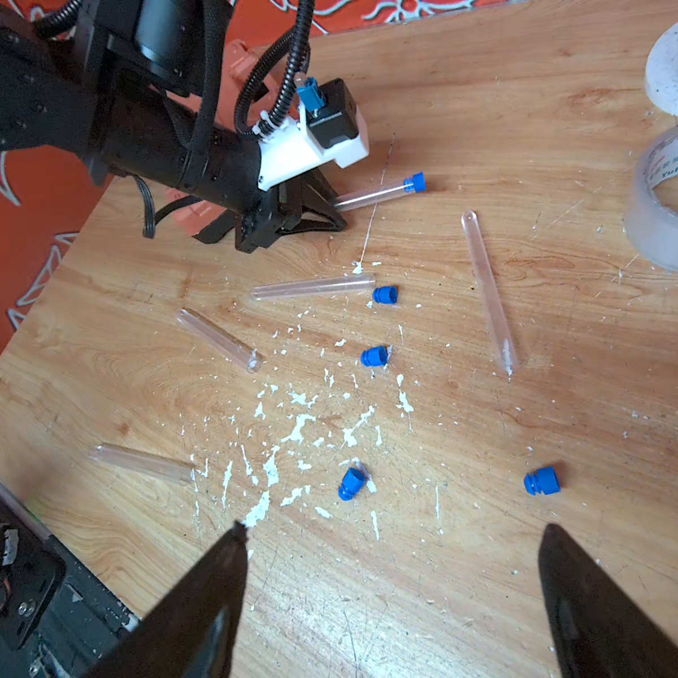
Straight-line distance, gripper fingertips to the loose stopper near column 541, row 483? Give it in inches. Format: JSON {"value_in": 7.4}
